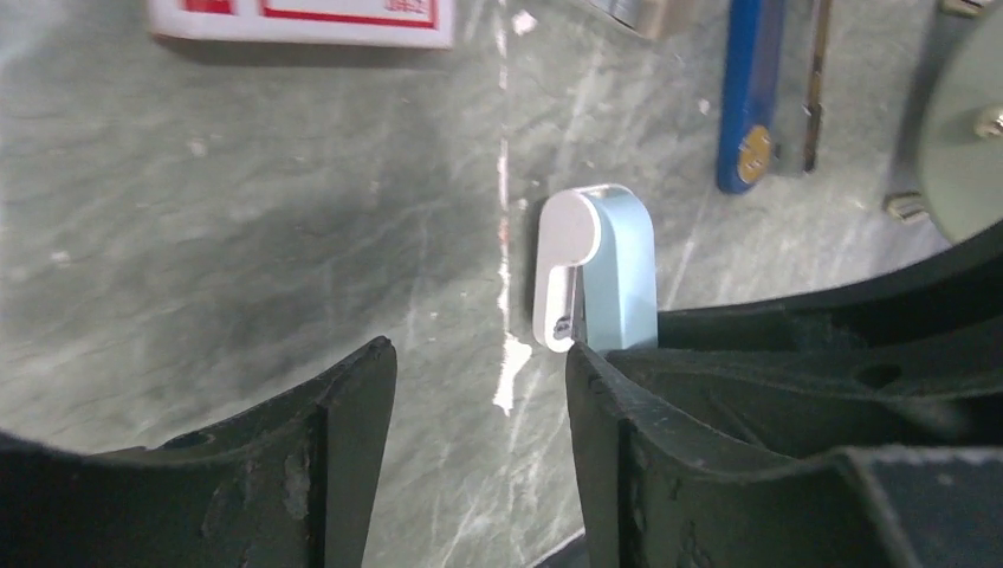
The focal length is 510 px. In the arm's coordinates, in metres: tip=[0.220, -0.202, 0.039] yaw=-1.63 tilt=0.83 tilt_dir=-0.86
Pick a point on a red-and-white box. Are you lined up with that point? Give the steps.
Red-and-white box: pixel (356, 23)
Spot straight below the gripper: (417, 308)
Gap right in the picture ≈ -0.023 m
Gap up in the picture ≈ 0.085 m
Picture right, in the arm's axes = (cos(yaw), sin(yaw)) = (cos(-1.63), sin(-1.63)) = (-0.059, -0.998)
Picture up, in the arm's axes = (-sin(yaw), cos(yaw)) = (0.998, -0.059)
Move = gap right * picture right + gap up * picture up = -0.023 * (-0.059, -0.998) + 0.085 * (0.998, -0.059) = (0.086, 0.018) m
Target = tip + move = (0.220, -0.202) + (0.086, 0.018) = (0.306, -0.184) m
Distance to move = sqrt(0.086^2 + 0.018^2) = 0.088 m
Lined up (within 0.02 m)? 0.088 >= 0.02, so no
